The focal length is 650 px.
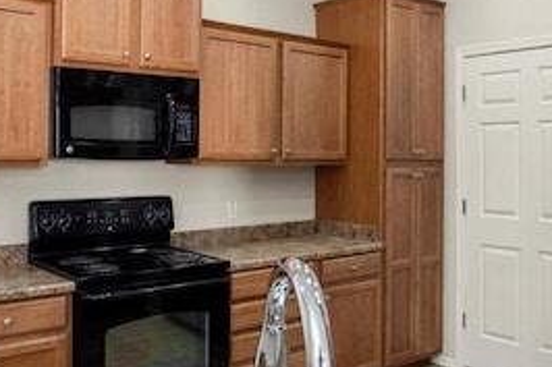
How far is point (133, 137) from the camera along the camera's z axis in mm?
3205

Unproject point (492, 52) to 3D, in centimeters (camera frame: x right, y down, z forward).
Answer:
(137, -83, 401)

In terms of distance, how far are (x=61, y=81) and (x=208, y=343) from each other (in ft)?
4.58

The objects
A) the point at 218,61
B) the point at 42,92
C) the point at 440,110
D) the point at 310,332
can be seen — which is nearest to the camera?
the point at 310,332

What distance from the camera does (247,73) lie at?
373 centimetres

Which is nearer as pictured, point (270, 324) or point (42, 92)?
point (270, 324)

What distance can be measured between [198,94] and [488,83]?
1878mm

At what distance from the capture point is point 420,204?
418cm

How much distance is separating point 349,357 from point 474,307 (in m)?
0.94

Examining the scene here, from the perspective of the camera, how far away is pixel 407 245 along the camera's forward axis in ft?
13.5

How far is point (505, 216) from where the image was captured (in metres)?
3.98

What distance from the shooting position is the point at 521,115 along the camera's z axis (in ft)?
12.7

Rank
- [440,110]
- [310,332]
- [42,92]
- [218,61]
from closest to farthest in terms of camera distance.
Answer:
1. [310,332]
2. [42,92]
3. [218,61]
4. [440,110]

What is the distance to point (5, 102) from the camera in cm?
285

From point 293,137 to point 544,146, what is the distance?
1.49 metres

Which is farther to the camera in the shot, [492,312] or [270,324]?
[492,312]

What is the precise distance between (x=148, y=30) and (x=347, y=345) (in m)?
2.10

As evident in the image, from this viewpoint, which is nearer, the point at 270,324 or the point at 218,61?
the point at 270,324

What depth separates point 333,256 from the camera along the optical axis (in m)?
3.72

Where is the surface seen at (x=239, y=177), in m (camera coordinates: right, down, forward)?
(-0.22, -0.04, 4.07)

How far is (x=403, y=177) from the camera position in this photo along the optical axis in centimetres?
406

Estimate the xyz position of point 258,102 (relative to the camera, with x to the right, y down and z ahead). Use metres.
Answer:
(-0.10, -0.47, 3.77)

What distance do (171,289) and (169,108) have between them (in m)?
0.91
